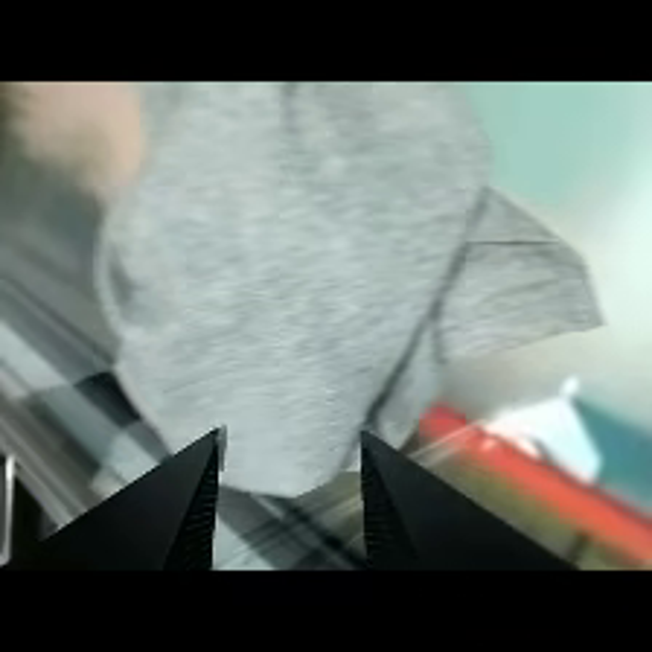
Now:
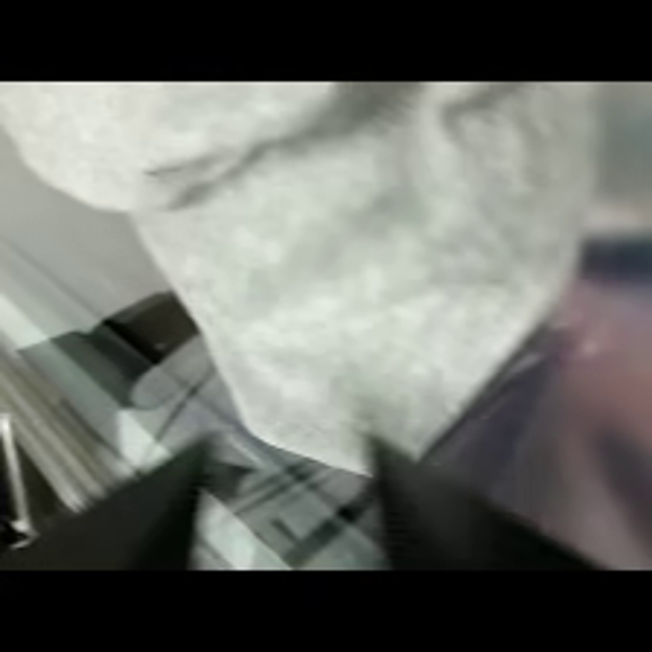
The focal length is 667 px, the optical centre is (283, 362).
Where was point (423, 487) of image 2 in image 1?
on the gripper
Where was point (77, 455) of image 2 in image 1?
[88, 498]
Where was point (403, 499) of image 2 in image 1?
on the gripper
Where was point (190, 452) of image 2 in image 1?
on the gripper
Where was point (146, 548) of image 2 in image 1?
on the gripper
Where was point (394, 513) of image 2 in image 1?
on the gripper
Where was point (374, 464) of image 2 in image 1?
on the gripper
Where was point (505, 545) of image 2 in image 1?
on the gripper
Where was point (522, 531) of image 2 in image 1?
on the gripper
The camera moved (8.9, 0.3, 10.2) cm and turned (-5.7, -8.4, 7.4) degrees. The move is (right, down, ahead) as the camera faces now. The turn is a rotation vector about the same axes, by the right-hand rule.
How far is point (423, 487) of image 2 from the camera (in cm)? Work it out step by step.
Match in image 1: it moves with the camera, so can't triangulate
Depth by eye ≈ 13.1 cm
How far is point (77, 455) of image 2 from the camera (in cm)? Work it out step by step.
Match in image 1: (88, 498)
Lens distortion: small
With the camera's turn undone = (88, 498) rotated by (5.7, 8.4, -7.4) degrees = (206, 444)
Shift in x = 206 - 77 = 129 px
Pixels from centre = 206 - 283 = -77 px
Depth = (focal length × move right - pixels from centre × move ahead) / shift = (667 × 8.9 - (-77) × 10.2) / 129 = (5936.3 - (-785.4)) / 129 = 6721.7 / 129 = 52.1 cm
